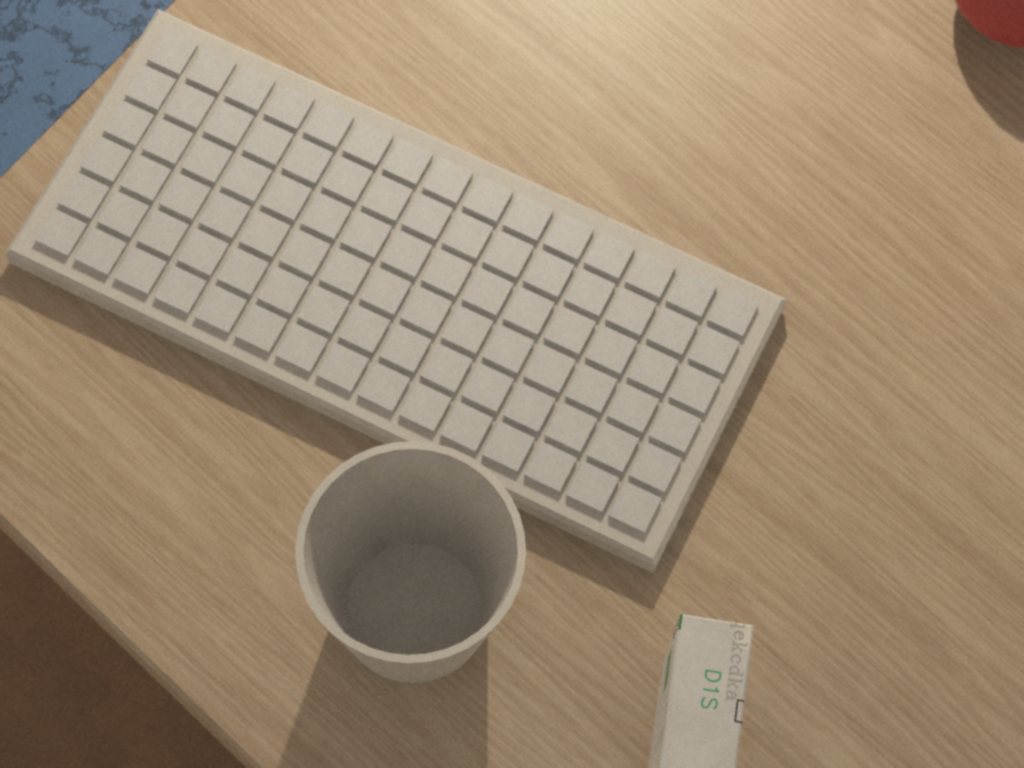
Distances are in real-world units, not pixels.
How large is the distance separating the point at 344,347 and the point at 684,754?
0.761 ft

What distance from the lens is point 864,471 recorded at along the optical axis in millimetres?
989

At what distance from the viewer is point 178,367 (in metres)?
0.997

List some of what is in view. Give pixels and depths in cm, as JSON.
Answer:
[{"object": "keyboard", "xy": [401, 285], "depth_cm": 99.4}]

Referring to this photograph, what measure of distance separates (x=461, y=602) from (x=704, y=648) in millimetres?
124

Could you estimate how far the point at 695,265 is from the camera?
1004 mm

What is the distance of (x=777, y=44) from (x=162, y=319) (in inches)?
11.70

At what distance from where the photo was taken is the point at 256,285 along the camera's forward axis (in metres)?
0.994

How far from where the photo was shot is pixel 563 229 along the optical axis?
1005 millimetres

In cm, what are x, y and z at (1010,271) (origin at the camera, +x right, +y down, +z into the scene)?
(21.3, -4.8, 102.2)

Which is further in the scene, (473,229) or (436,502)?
(473,229)

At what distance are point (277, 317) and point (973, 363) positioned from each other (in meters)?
0.292

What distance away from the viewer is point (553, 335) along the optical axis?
98.8 cm

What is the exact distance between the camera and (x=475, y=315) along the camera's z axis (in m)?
0.990

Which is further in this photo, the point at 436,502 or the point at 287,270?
the point at 287,270

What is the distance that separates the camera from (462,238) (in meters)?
1.002

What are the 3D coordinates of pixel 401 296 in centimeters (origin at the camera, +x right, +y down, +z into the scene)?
(-4.6, -3.6, 99.3)
